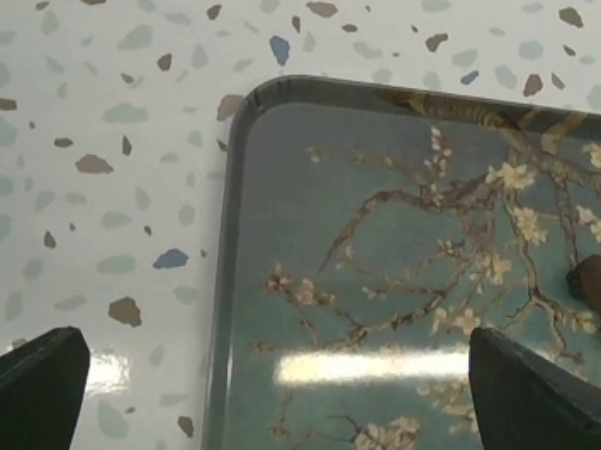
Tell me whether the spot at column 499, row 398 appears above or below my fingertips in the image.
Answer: In the image, the spot at column 499, row 398 is below the fingertips.
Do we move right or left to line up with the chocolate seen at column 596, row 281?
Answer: Easy: right.
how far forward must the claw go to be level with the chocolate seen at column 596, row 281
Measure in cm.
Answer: 15.8 centimeters ahead.
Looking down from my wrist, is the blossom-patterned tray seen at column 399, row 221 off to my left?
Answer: No
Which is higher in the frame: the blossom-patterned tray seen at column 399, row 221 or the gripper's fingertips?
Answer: The blossom-patterned tray seen at column 399, row 221 is higher in the frame.
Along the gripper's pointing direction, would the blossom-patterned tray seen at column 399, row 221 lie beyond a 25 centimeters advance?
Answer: No
